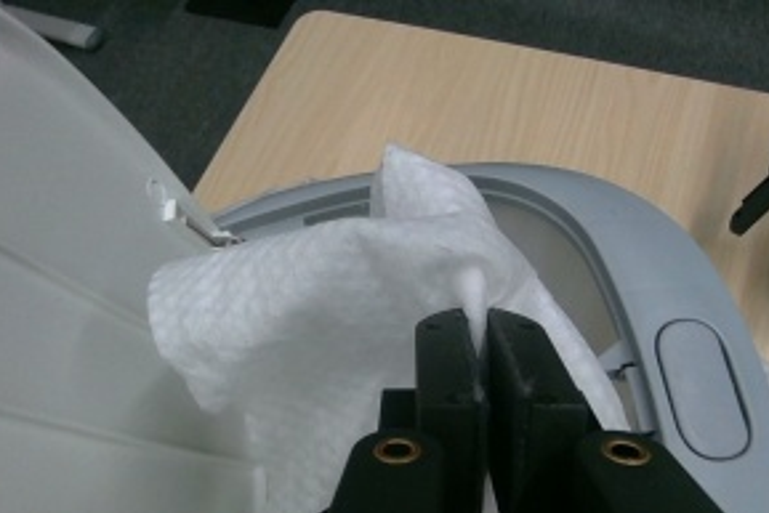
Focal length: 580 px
Operator: Let me know the length of the grey oval button seen at 711,418.
A: 136 mm
B: 75 mm
C: 42 mm
D: 247 mm
Robot: C
Operator: What's the depth of the grey oval button seen at 711,418 in this frame?
A: 28 mm
B: 51 mm
C: 91 mm
D: 163 mm
Robot: D
